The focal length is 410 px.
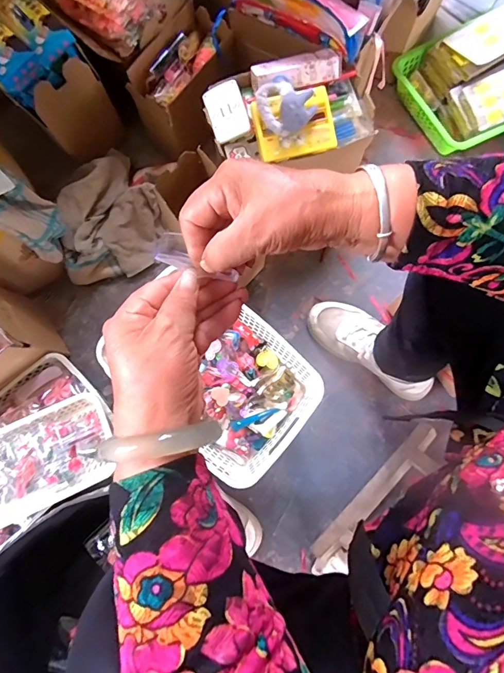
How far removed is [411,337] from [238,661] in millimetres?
397

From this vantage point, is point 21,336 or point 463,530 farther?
point 21,336

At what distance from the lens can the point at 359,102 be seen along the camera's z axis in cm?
63.8

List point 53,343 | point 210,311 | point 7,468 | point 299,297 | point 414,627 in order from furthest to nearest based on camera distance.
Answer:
point 299,297 > point 53,343 > point 7,468 > point 210,311 > point 414,627

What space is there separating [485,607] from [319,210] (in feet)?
0.709

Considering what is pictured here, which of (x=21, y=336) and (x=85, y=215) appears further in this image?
(x=85, y=215)

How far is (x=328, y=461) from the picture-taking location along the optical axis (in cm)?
74.0

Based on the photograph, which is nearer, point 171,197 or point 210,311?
point 210,311

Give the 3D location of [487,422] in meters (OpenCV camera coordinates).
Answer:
(0.181, 0.065, 0.329)

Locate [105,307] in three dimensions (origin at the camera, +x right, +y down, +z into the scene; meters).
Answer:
(-0.292, -0.059, 0.802)

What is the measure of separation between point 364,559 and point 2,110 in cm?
107.8

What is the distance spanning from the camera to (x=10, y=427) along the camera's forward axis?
0.634 m

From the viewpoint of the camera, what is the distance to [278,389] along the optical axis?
2.094 ft

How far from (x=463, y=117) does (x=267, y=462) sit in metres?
0.755

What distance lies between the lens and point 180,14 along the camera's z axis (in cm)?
70.1

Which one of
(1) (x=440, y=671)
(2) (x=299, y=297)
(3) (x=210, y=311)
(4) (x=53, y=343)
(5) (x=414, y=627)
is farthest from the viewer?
(2) (x=299, y=297)

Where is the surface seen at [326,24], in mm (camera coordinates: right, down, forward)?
(112, -468, 589)

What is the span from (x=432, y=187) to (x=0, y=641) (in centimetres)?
83.6

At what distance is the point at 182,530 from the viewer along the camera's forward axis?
225 millimetres

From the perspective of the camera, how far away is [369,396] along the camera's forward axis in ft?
2.510

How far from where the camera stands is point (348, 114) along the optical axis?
0.633m

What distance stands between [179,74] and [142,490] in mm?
755

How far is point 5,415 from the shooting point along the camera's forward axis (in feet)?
2.167
